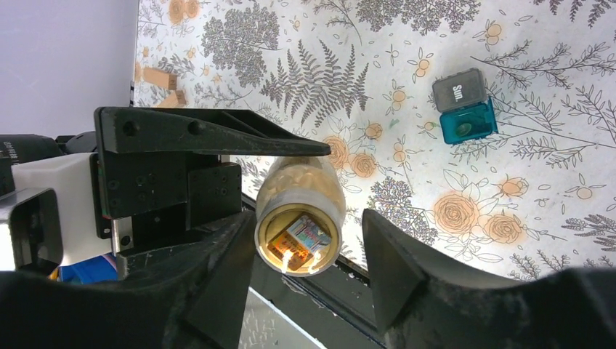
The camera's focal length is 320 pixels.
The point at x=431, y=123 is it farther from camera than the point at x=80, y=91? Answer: Nope.
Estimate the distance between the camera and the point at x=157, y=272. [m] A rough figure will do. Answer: Approximately 0.08 meters.
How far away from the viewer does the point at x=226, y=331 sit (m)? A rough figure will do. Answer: Approximately 0.10 meters.
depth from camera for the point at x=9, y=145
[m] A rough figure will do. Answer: Approximately 0.19 meters.
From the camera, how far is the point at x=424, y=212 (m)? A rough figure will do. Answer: Approximately 0.32 meters.
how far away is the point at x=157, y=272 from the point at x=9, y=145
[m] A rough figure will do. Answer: Approximately 0.19 meters.
